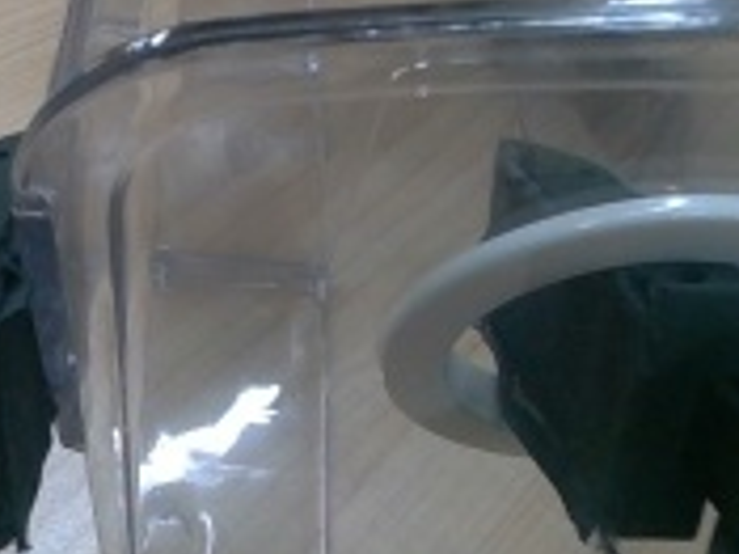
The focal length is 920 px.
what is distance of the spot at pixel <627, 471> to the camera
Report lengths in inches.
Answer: 3.5
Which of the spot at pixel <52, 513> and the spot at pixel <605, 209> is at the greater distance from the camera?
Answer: spot at pixel <52, 513>
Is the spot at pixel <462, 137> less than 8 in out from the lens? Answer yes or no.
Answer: Yes
